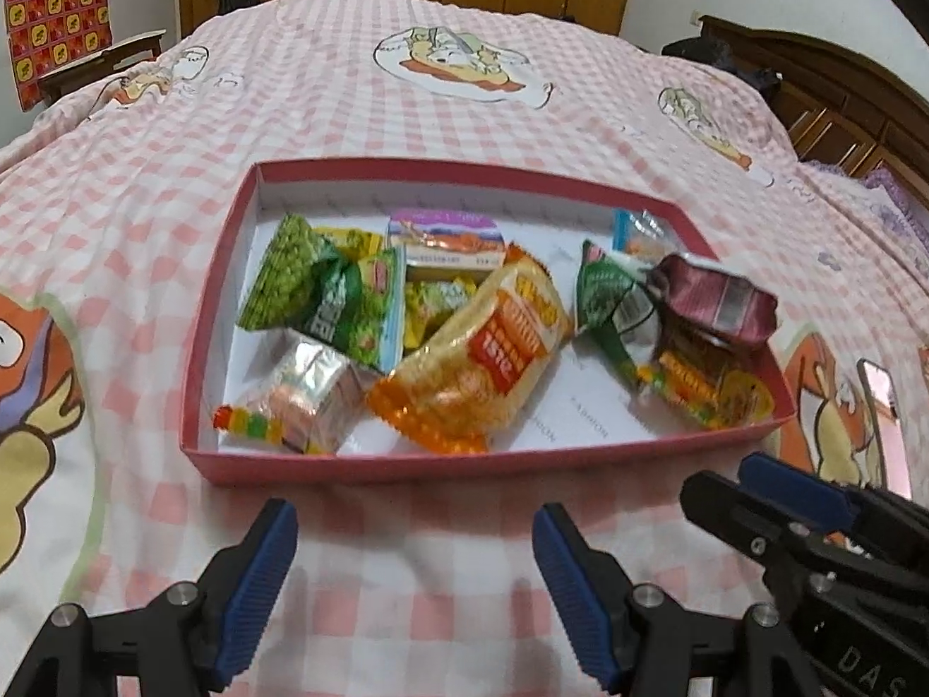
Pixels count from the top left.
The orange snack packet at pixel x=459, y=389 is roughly 43 millimetres across.
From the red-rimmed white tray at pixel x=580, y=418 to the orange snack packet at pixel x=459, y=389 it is 66 millimetres.
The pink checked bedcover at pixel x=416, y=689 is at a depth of 120 millimetres.
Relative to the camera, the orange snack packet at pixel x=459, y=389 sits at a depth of 148 millimetres.
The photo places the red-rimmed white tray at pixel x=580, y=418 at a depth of 178 millimetres.
